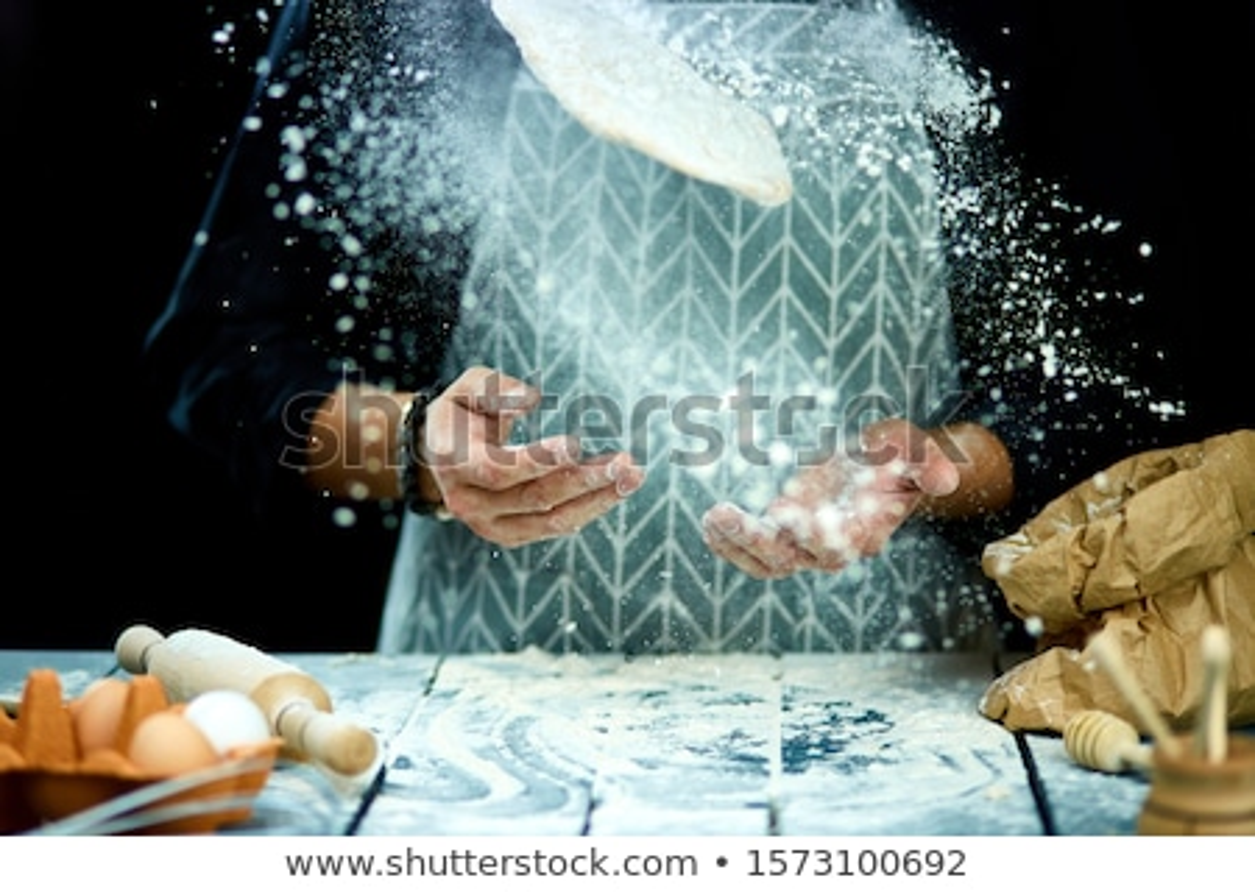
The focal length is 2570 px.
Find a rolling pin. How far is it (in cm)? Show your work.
Position in the image: (255, 681)
Opposite edges: (126, 631), (377, 751)
Apparent size = √((377 - 126)² + (751 - 631)²) = 278 px
True size ≈ 18.4 cm
Depth = focal length × true size / apparent size = 2570 × 18.4 / 278 = 170.1 cm
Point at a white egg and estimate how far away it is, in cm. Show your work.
Position in the image: (227, 720)
Opposite edges: (188, 706), (269, 734)
Apparent size = √((269 - 188)² + (734 - 706)²) = 86 px
True size ≈ 5.2 cm
Depth = focal length × true size / apparent size = 2570 × 5.2 / 86 = 155.4 cm
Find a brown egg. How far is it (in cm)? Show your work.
Position in the image: (171, 745)
Opposite edges: (132, 740), (218, 756)
Apparent size = √((218 - 132)² + (756 - 740)²) = 87 px
True size ≈ 5.2 cm
Depth = focal length × true size / apparent size = 2570 × 5.2 / 87 = 153.6 cm
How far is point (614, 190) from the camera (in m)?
2.062
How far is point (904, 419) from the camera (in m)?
2.027
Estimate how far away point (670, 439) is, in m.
2.057
